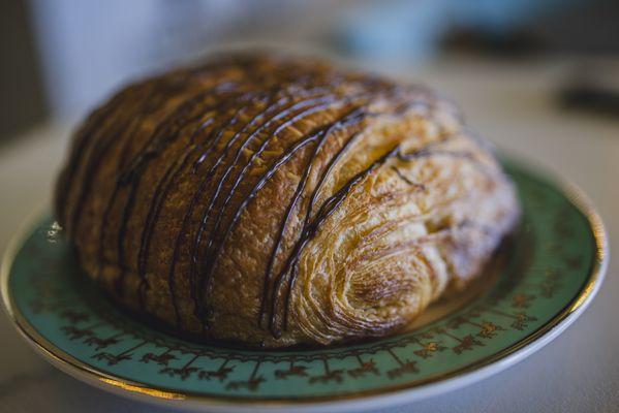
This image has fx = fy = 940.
Camera-to-chocolate croissant at pixel (x=281, y=200) range in cm?
Answer: about 22.3cm
is the chocolate croissant at pixel (x=281, y=200) over 10cm wide
Answer: no
